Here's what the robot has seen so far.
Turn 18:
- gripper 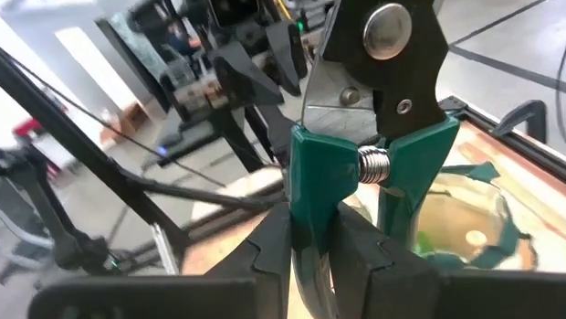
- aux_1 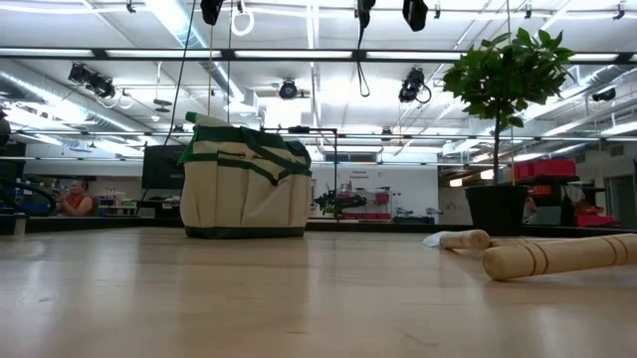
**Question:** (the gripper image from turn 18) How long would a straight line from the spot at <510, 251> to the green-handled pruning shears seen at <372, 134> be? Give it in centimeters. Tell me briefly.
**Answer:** About 29.3 centimeters apart.

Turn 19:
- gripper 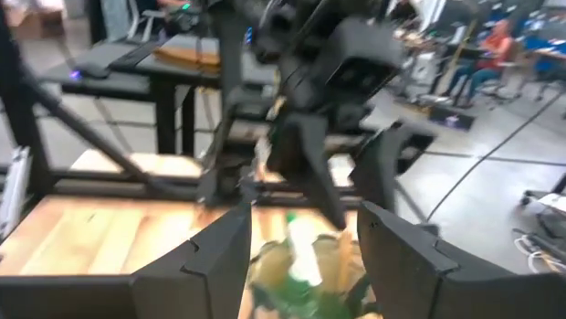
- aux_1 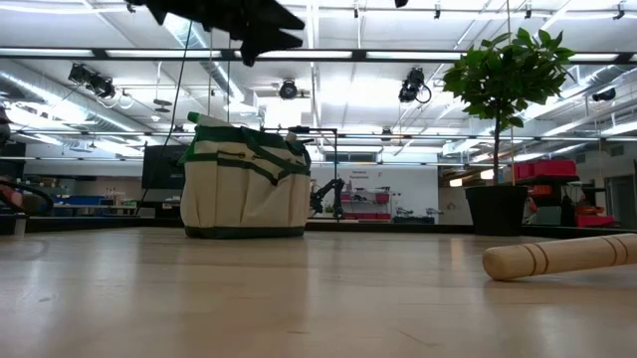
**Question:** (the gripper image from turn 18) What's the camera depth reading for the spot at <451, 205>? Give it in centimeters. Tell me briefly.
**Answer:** 39.6 centimeters, roughly.

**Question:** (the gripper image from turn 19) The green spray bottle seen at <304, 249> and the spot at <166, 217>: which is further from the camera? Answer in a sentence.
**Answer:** The spot at <166, 217> is the more distant one.

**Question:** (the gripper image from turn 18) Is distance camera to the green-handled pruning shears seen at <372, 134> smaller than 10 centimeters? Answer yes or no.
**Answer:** Yes.

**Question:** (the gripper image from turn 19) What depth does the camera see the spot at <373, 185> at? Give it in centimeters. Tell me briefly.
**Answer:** About 22.8 centimeters from the camera.

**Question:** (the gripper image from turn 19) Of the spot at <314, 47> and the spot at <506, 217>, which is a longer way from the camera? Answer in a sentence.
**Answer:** It would be the spot at <506, 217>.

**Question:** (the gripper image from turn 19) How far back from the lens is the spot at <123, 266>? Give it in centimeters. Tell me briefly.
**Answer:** Roughly 47.1 centimeters from the viewpoint.

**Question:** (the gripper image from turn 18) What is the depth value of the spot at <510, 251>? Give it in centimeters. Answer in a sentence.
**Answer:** I'd estimate 28.5 centimeters.

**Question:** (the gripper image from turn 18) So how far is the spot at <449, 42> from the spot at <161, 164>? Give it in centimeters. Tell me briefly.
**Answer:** Looks like 285.1 centimeters.

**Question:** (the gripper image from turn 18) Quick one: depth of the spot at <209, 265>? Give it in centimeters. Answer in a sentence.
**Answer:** I'd estimate 66.4 centimeters.

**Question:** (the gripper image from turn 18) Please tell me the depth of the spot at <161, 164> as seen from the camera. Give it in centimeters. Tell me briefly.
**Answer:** Estimated at 117.7 centimeters.

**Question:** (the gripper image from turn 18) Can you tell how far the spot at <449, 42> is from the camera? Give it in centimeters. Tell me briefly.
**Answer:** Approximately 279.9 centimeters.

